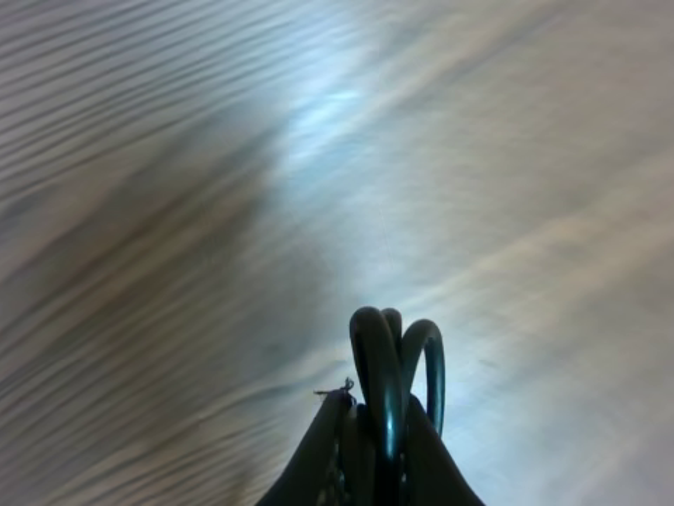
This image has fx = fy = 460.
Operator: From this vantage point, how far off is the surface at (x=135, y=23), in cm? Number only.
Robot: 19.1
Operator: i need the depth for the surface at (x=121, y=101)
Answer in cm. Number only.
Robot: 19.6
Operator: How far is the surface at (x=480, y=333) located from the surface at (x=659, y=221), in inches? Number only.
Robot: 5.0
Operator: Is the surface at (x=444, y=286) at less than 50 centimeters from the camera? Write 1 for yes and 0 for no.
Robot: 1
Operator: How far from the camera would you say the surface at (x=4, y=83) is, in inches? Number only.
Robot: 7.4
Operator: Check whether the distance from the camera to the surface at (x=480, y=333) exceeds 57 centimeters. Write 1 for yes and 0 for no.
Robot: 0
